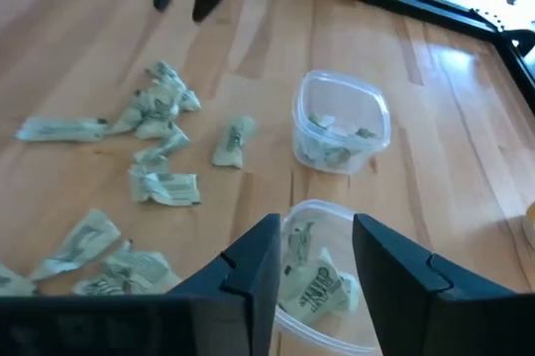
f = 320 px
What's the offset between my fingertips and the pale paper sachet near column 93, row 233, per axis of my own frame in metres?
left by 0.142 meters, then down by 0.053 meters, then forward by 0.087 meters

